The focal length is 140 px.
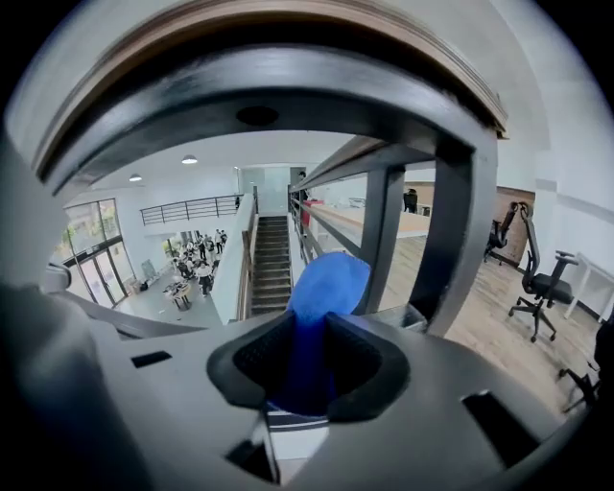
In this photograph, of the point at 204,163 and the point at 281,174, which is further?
the point at 281,174

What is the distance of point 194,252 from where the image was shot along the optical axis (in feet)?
26.932

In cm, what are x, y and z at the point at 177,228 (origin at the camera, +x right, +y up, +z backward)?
(-612.6, 55.2, -537.7)

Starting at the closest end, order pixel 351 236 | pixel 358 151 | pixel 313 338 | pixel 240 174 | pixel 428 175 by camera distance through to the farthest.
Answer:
pixel 313 338 < pixel 358 151 < pixel 351 236 < pixel 428 175 < pixel 240 174

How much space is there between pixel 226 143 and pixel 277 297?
6010 millimetres

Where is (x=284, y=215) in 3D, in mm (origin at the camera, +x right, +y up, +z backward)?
(-1043, 1063, -5967)

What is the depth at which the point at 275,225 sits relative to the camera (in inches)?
219.83

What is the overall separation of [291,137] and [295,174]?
231.3 cm

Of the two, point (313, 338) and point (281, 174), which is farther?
point (281, 174)

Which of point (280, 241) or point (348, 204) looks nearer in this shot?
point (348, 204)

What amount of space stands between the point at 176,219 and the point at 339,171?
795.7cm

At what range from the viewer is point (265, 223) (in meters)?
5.608

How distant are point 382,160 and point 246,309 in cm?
428.0

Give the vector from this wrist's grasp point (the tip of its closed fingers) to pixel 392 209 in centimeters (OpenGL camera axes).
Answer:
(15.1, 10.7, -12.1)

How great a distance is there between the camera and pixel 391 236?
24.3 cm

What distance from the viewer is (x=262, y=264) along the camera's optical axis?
14.946 ft

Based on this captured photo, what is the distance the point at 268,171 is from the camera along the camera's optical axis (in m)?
6.904

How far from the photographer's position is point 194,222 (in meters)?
5.483

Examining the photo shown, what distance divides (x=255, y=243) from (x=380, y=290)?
5176 millimetres

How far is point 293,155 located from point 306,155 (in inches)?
21.34

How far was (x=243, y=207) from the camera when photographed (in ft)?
13.821

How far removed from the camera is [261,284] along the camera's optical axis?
413.9cm

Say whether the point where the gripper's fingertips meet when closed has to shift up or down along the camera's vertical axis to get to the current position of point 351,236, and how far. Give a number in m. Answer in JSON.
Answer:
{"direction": "up", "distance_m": 0.064}

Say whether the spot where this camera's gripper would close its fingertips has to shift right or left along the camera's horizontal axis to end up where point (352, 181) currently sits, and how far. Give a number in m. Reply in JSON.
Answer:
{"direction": "right", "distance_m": 1.875}

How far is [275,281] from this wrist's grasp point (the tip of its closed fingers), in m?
4.423

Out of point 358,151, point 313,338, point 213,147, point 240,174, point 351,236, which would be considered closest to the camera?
point 313,338

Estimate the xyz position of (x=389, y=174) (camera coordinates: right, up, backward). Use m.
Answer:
(0.133, 0.110, -0.209)
